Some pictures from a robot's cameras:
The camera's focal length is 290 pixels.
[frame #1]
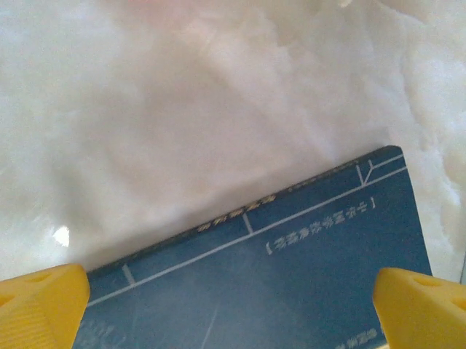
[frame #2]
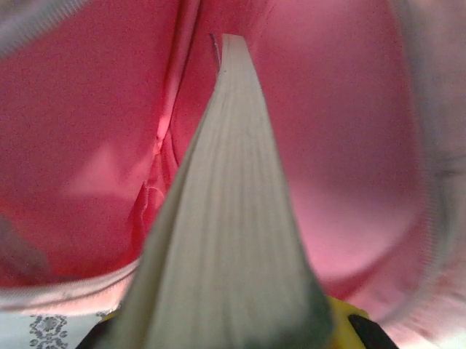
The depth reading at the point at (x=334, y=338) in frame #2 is 0.056 m.
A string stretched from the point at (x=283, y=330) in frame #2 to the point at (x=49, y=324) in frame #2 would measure 0.789 m.
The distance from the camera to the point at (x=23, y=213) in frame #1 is 0.108 m.
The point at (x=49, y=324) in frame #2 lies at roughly 0.647 m from the camera.
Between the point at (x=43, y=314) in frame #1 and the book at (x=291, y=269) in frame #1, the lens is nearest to the point at (x=43, y=314) in frame #1.
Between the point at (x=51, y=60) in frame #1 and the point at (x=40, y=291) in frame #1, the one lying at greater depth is the point at (x=51, y=60) in frame #1.
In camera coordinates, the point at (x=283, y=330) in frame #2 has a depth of 0.059 m.
